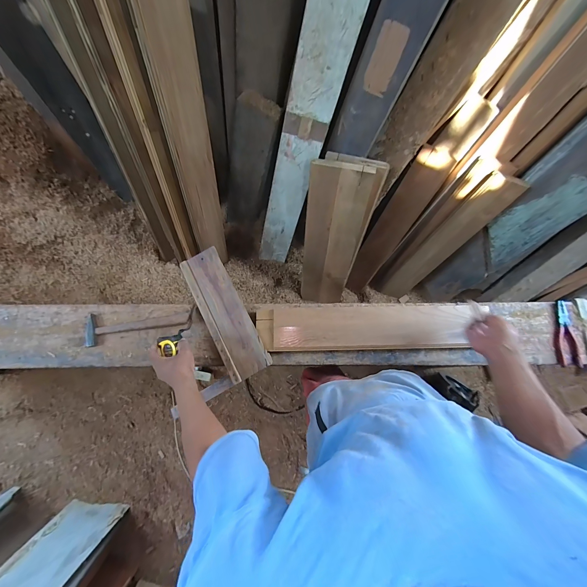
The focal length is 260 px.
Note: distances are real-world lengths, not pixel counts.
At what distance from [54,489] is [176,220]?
1.469 metres

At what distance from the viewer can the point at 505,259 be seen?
1045 millimetres

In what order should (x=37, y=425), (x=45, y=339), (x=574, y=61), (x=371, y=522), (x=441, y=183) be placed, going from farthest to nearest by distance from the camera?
(x=37, y=425) → (x=441, y=183) → (x=45, y=339) → (x=574, y=61) → (x=371, y=522)

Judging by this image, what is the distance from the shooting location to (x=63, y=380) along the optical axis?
4.397 ft

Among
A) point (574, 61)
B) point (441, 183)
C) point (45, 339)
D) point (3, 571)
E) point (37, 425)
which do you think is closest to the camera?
point (574, 61)

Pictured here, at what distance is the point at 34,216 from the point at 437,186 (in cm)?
144.3

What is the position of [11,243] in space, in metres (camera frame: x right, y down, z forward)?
(-1.067, -0.190, 0.999)

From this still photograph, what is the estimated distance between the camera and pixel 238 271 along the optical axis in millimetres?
1214

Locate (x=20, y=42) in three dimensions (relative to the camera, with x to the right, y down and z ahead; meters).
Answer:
(-0.711, -0.652, 0.687)

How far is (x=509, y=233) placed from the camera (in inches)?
37.16

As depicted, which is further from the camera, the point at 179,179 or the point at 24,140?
the point at 24,140

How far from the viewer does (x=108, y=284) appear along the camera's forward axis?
109.4cm

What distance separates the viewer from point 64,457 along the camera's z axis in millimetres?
1308

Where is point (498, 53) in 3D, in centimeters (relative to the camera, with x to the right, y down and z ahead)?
(51.4, -60.3, 66.3)

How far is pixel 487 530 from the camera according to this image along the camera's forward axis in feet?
0.640

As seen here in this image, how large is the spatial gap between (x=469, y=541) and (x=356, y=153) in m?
0.851

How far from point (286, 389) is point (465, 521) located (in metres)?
1.207

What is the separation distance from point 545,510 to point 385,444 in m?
0.144

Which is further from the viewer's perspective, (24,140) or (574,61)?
(24,140)

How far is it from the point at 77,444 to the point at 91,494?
24.1 cm

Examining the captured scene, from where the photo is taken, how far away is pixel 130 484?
123.5cm

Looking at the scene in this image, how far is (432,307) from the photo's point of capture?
0.790m

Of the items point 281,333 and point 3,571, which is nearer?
point 281,333
